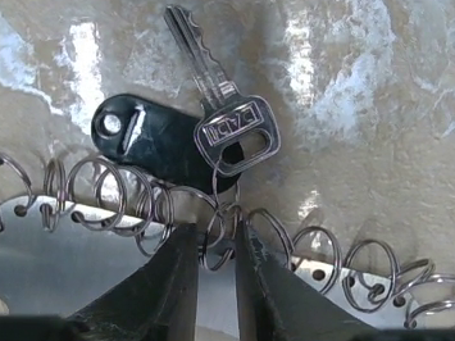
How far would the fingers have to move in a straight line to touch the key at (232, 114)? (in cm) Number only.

3.6

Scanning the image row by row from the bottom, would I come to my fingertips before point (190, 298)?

no

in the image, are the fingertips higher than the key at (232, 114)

no

